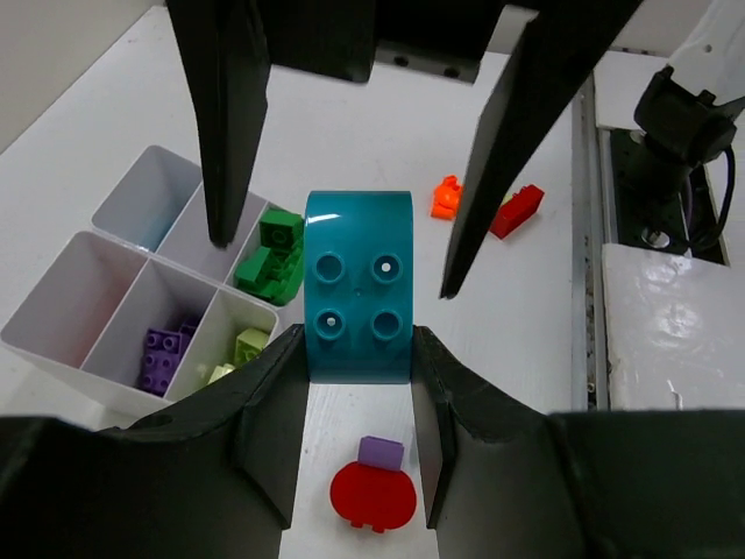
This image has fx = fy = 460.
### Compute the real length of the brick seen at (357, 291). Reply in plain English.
Best guess, 5.9 cm.

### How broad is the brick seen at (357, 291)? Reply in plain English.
It's about 3.1 cm across.

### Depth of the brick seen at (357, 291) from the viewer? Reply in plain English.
It's roughly 13.2 cm from the lens.

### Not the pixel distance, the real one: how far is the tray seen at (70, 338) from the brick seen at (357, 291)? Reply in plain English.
Around 30.4 cm, point to point.

